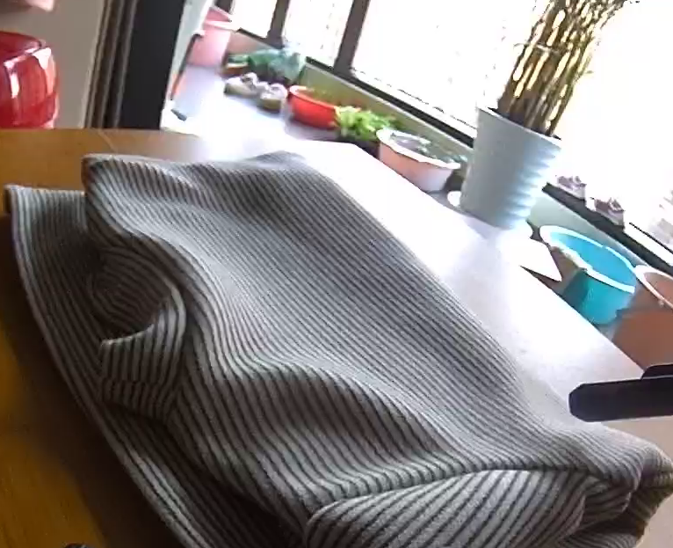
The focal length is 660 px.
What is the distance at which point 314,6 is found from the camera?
3498mm

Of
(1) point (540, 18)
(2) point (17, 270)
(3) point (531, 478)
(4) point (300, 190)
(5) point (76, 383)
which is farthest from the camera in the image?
(1) point (540, 18)

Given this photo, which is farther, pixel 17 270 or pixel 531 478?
pixel 17 270

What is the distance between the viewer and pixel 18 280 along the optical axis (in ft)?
0.982

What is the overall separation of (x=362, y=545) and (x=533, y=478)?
0.072 meters

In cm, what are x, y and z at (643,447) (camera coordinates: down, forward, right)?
(6.4, 24.1, 12.7)

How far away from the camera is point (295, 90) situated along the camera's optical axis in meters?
3.073

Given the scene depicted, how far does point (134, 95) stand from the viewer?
5.127 ft

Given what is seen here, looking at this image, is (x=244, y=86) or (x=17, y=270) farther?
(x=244, y=86)

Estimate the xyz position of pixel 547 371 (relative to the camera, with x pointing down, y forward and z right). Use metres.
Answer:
(0.054, 0.376, 0.126)

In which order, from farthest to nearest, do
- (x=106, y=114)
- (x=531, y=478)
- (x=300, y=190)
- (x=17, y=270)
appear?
(x=106, y=114) > (x=300, y=190) > (x=17, y=270) > (x=531, y=478)

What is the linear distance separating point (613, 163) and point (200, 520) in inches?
91.49

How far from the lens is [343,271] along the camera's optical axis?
1.063 ft

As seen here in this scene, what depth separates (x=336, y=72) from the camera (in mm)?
3263

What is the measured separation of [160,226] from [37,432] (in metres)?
0.118

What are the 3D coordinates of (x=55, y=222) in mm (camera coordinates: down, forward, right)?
(-31, 320, -143)

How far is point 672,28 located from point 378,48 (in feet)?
5.057

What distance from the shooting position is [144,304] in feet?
0.830

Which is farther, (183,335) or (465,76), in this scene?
(465,76)

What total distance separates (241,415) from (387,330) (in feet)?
0.316

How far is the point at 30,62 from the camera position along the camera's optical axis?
66.4 cm

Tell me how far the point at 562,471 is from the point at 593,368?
0.209 metres

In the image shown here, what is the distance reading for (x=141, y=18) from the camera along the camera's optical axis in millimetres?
1443
